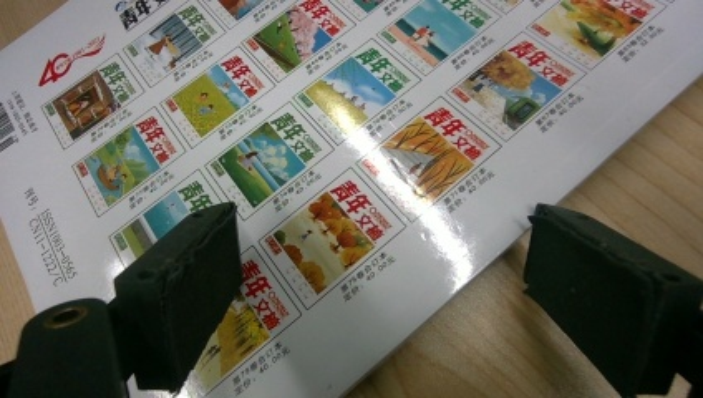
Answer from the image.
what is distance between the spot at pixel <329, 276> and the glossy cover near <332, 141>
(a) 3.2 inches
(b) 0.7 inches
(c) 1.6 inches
(c) 1.6 inches
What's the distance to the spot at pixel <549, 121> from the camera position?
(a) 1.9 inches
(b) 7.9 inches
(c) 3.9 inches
(c) 3.9 inches
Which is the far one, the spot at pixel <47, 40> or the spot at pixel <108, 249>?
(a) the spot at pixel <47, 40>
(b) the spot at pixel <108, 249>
(a) the spot at pixel <47, 40>
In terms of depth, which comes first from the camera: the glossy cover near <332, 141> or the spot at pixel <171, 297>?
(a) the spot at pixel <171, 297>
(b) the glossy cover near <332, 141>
(a) the spot at pixel <171, 297>
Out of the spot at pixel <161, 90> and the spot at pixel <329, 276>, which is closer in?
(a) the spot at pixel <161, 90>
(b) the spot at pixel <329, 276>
(b) the spot at pixel <329, 276>
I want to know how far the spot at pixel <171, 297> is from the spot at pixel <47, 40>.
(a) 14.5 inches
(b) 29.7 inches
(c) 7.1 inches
(c) 7.1 inches
